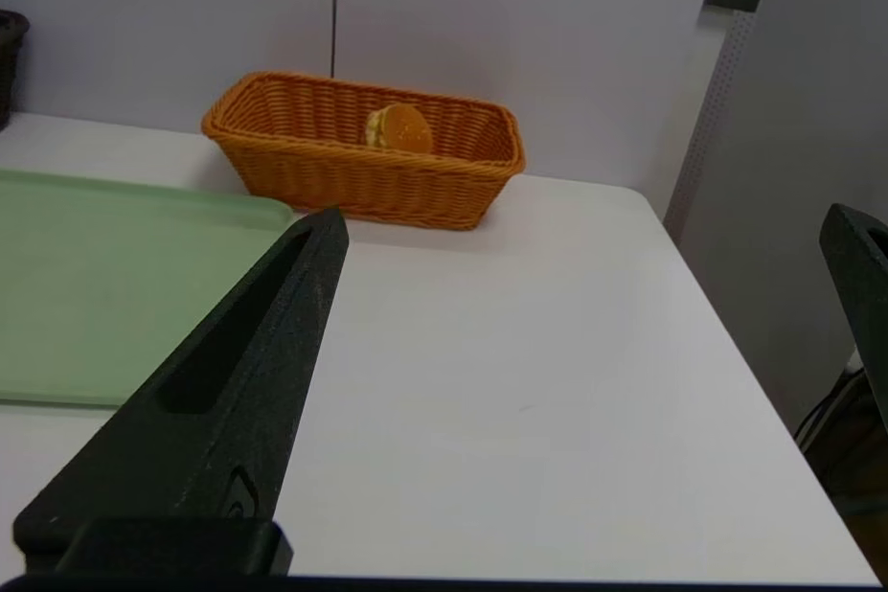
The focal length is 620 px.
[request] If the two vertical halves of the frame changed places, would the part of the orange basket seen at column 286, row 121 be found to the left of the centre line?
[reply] No.
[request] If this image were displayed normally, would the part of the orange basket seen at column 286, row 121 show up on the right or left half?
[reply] Left.
